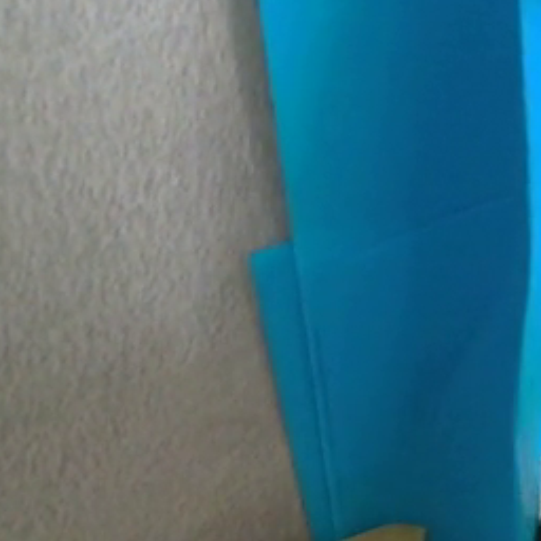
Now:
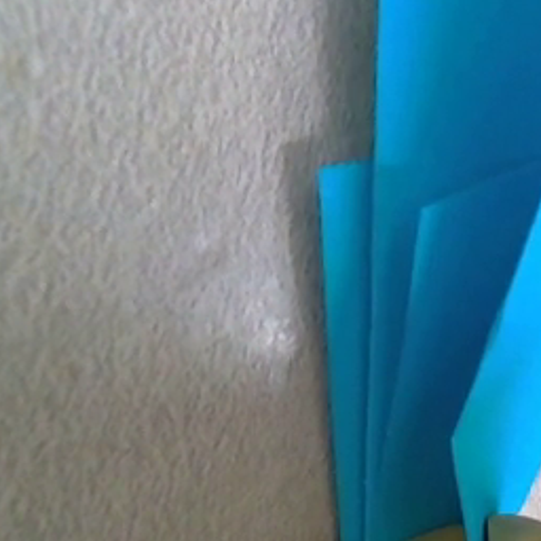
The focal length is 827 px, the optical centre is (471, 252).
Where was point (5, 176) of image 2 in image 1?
out of view
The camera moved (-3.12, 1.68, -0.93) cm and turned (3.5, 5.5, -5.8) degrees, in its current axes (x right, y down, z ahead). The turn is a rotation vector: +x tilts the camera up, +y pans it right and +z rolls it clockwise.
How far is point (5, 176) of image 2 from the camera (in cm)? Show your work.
Same point in image 1: out of view, so can't triangulate
Depth by eye ≈ 5.7 cm
